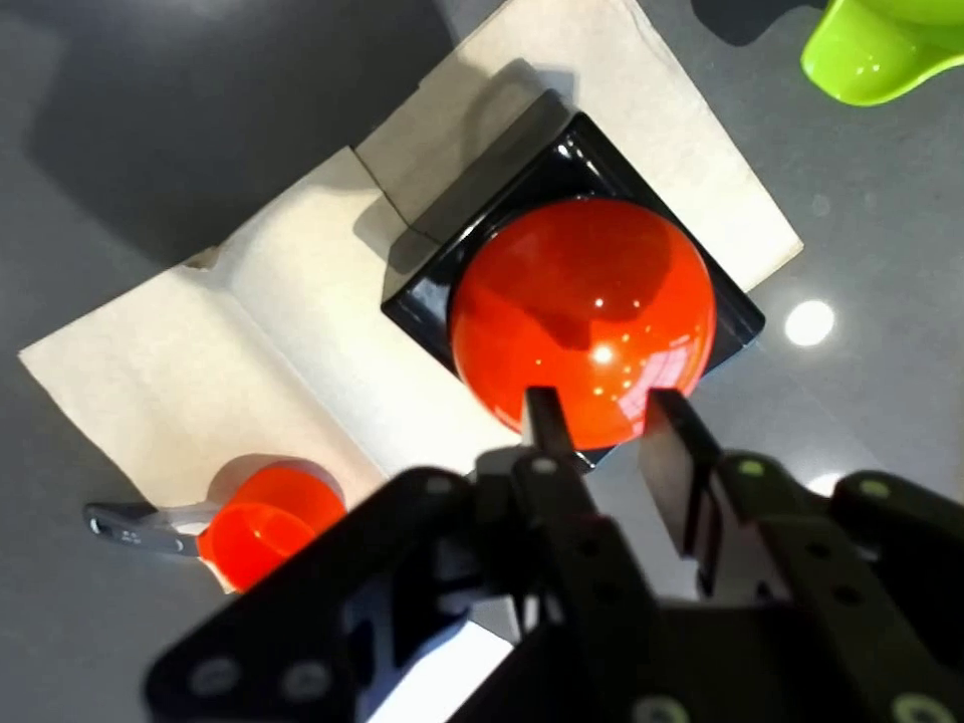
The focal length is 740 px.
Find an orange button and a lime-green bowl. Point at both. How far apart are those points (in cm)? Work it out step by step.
Orange button: pixel (584, 307), depth ~ 21.7 cm
Lime-green bowl: pixel (884, 43), depth ~ 23.0 cm
Offset across the image ~ 12.6 cm
Depth offset = 23.0 - 21.7 = 1.3 cm
Distance = sqrt(offset across the image**2 + depth offset**2) = sqrt(12.6**2 + 1.3**2) = 12.7 cm
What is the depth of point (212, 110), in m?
0.295
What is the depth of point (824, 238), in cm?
33.3
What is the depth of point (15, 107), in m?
0.291
